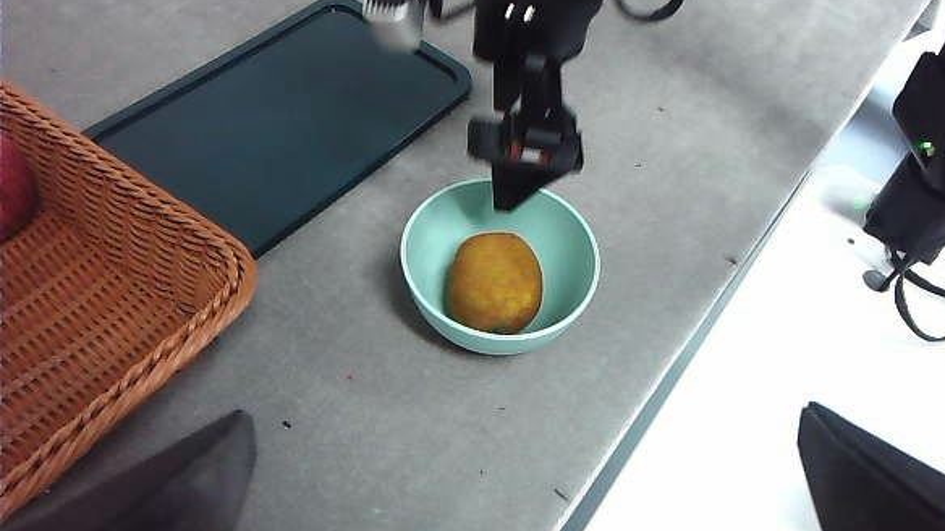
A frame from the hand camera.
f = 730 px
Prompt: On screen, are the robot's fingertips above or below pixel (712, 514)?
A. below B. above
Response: B. above

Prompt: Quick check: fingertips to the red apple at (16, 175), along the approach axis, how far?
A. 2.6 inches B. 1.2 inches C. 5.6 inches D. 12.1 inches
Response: D. 12.1 inches

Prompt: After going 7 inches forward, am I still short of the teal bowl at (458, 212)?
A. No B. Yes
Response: B. Yes

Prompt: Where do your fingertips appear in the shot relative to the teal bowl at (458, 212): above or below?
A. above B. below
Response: B. below

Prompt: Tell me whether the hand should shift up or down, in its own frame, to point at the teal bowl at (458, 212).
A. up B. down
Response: B. down

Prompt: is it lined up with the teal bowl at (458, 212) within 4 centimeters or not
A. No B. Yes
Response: A. No

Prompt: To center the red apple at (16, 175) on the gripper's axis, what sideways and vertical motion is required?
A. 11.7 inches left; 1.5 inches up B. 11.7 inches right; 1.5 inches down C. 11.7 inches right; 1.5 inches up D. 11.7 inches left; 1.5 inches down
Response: D. 11.7 inches left; 1.5 inches down

